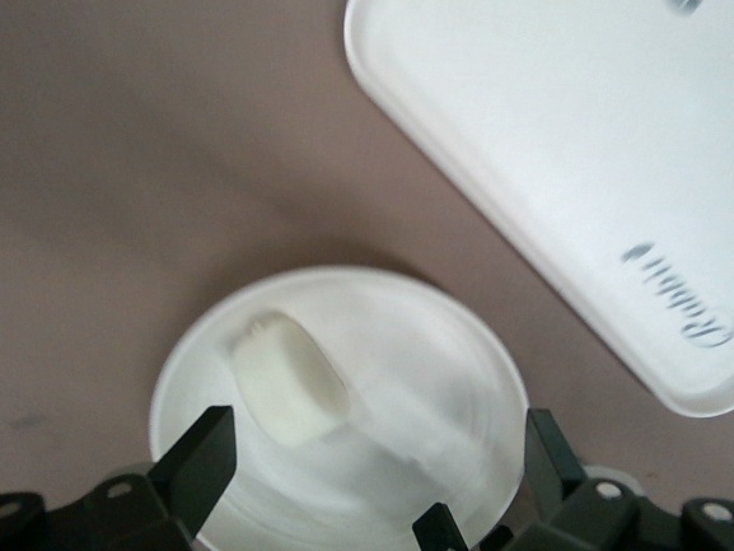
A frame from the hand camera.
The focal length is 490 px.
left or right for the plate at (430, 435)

Right for the plate at (430, 435).

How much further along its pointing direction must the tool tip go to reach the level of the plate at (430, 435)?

0.118 m more.

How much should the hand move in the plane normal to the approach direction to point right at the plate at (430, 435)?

Move the gripper 0.021 m right and 0.056 m down.

